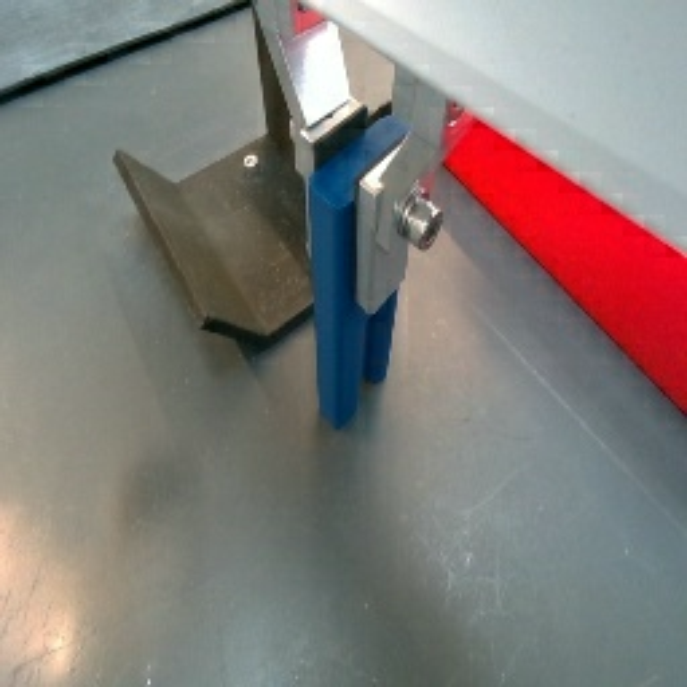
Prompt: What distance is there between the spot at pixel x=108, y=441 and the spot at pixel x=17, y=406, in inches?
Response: 2 inches.

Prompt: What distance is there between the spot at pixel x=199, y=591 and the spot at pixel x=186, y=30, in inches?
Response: 15 inches.

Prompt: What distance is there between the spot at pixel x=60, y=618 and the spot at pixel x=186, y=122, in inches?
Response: 10 inches.

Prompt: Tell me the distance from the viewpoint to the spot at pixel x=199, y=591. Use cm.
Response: 17 centimeters.

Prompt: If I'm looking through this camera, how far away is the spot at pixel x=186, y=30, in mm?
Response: 389 millimeters.

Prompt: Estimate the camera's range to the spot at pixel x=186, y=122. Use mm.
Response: 318 millimeters.

